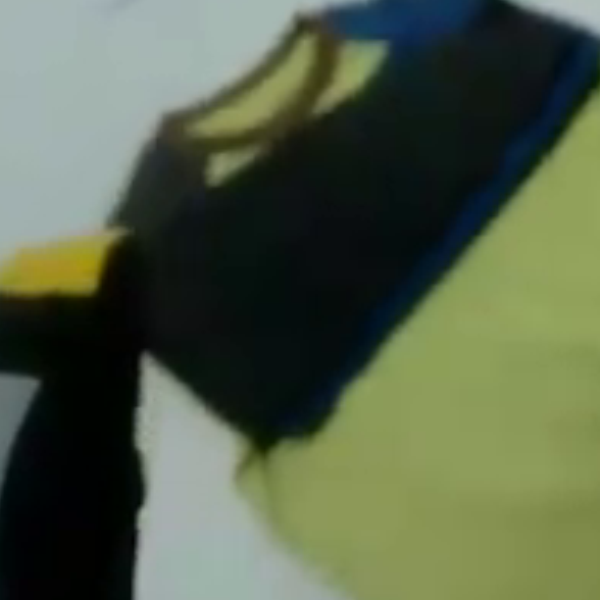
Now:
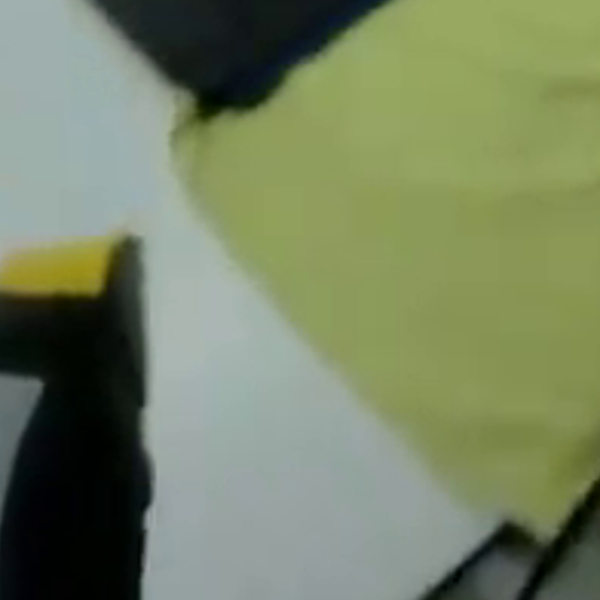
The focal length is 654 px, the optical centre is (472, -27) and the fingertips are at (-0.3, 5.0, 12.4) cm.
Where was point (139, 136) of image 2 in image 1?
[199, 471]
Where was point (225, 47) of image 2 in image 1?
[267, 368]
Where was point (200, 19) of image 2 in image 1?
[234, 337]
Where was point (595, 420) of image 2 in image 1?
out of view
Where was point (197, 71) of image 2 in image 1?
[245, 402]
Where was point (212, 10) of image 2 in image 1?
[244, 325]
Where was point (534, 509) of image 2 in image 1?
out of view
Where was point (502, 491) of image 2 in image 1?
out of view
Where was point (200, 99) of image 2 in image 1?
[255, 433]
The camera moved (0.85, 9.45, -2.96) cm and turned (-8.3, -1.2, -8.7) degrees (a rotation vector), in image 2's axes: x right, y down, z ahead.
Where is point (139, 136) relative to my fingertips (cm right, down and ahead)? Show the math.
In image 1: (199, 471)
Lens distortion: too large to triangulate
Depth ≈ 27.8 cm
Right of the camera ≈ -16.0 cm
Down from the camera ≈ 7.8 cm
Offset = (right, down, depth) - fingertips = (-16.0, 7.8, 27.8) - (-0.3, 5.0, 12.4) = (-15.7, 2.8, 15.4) cm
If I closed now, would that point be between the fingertips? no
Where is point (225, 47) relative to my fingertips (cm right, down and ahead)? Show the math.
In image 1: (267, 368)
Lens distortion: too large to triangulate
Depth ≈ 30.8 cm
Right of the camera ≈ -12.3 cm
Down from the camera ≈ 3.7 cm
Offset = (right, down, depth) - fingertips = (-12.3, 3.7, 30.8) - (-0.3, 5.0, 12.4) = (-12.0, -1.3, 18.4) cm
If I closed now, would that point be between the fingertips? no
